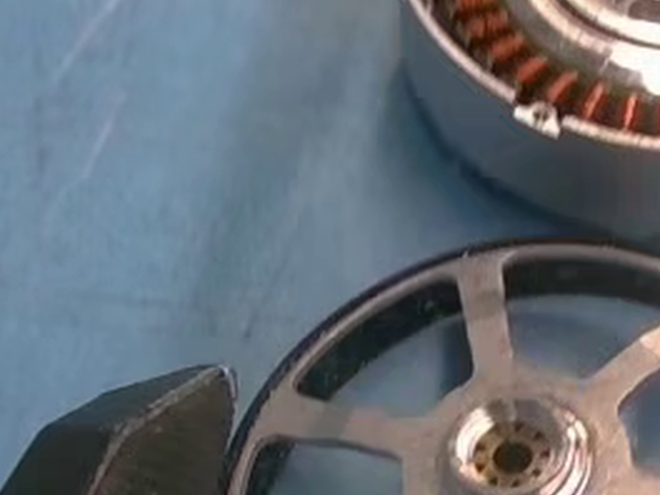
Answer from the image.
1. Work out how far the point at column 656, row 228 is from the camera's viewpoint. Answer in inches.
6.2 inches
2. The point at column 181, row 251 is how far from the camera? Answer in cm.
17.6 centimetres
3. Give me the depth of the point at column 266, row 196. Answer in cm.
18.1 centimetres
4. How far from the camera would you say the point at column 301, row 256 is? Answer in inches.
6.8 inches
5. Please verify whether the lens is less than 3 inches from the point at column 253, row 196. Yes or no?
no
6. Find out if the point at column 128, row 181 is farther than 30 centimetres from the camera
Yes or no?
no
